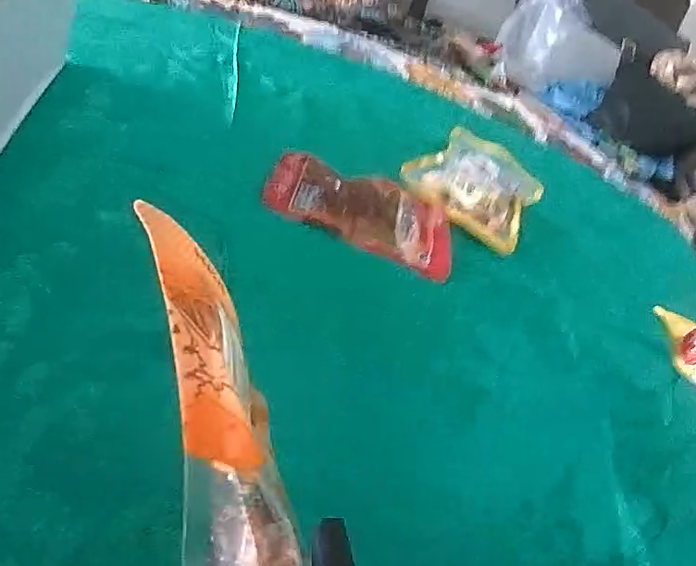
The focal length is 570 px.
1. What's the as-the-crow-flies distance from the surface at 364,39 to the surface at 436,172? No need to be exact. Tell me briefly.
It's about 68 centimetres.
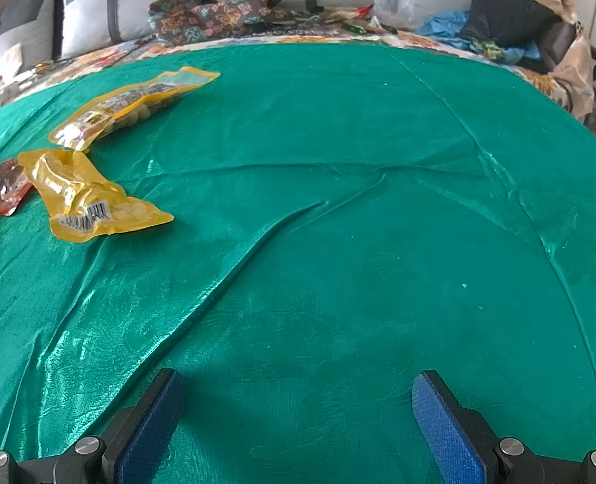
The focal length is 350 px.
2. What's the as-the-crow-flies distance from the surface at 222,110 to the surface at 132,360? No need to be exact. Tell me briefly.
It's about 22 centimetres.
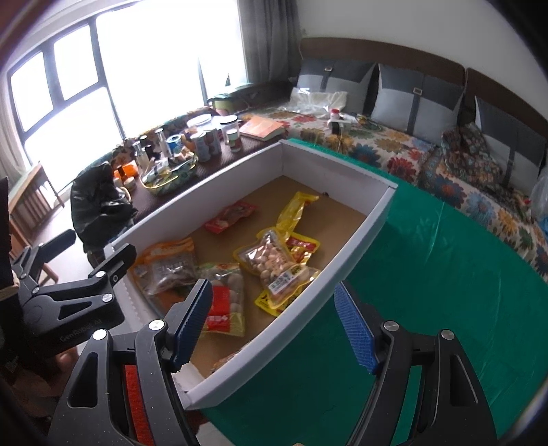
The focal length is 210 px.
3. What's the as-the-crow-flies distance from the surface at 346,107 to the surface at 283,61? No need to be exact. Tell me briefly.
It's about 76 centimetres.
